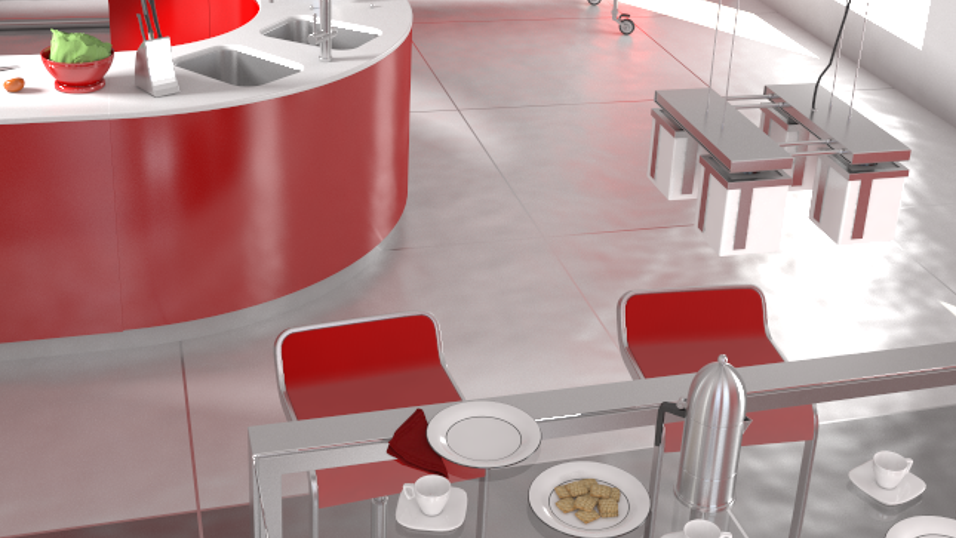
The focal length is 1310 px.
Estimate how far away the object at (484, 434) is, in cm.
246.3
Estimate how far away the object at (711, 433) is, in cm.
230.4
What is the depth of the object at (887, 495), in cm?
241.5
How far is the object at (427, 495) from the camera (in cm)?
224.5
